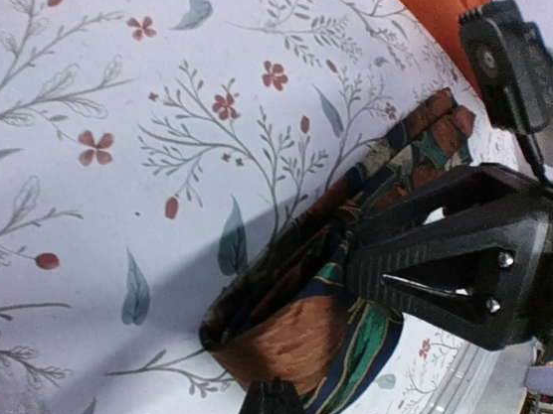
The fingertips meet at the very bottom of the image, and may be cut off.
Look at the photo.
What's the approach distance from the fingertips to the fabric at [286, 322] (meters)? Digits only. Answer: 0.021
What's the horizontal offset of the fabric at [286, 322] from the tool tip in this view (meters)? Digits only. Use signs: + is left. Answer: -0.005
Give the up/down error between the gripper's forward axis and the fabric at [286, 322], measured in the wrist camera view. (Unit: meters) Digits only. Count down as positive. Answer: -0.011
